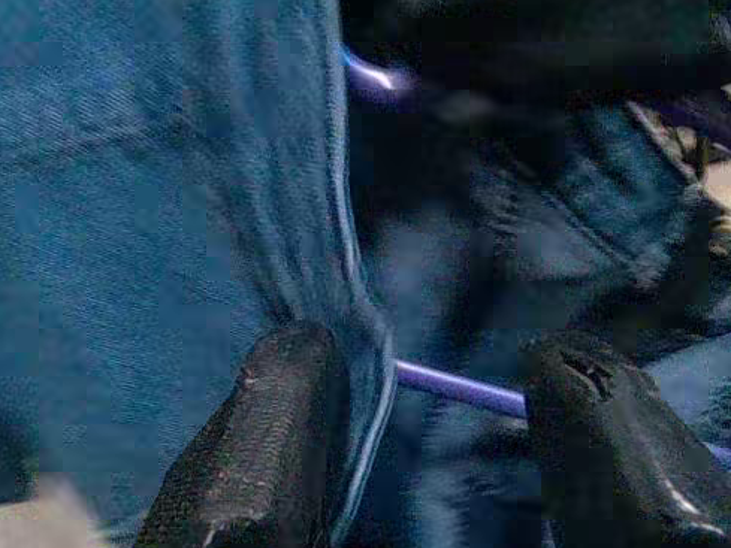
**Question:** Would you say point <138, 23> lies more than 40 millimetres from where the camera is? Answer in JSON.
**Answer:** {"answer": true}

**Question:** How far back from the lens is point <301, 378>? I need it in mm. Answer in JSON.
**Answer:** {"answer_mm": 77}

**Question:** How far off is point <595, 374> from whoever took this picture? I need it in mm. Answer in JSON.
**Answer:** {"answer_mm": 77}

